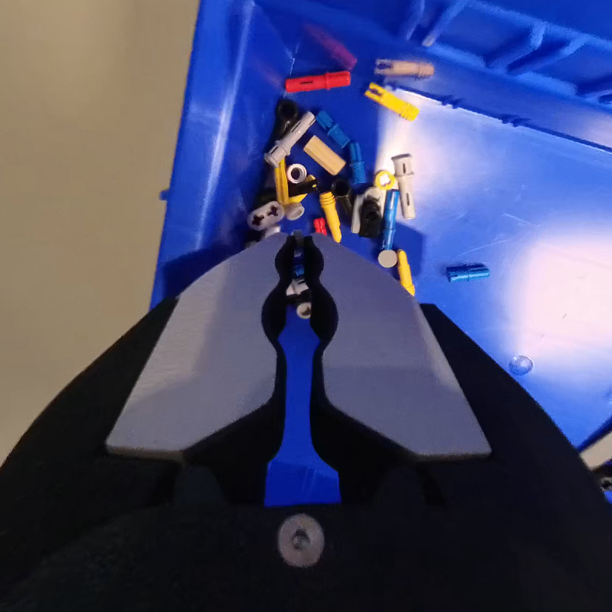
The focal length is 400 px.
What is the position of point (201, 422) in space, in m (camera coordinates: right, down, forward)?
(-0.018, 0.019, 0.070)

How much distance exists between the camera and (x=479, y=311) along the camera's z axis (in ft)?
0.566

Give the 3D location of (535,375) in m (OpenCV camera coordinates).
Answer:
(0.101, 0.029, 0.181)

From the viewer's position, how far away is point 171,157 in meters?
0.162

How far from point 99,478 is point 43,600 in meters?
0.016

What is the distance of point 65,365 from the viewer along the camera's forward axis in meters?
0.212

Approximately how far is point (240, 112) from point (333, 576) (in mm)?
110

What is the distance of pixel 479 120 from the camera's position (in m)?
0.141

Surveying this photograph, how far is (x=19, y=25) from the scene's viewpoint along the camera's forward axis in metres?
0.147

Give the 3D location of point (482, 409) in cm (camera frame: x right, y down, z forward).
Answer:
(3.2, 1.8, 7.5)

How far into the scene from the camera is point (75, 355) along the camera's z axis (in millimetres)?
209

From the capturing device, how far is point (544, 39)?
0.238 feet

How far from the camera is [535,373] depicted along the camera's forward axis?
0.594 feet

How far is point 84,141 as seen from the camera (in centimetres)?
16.3
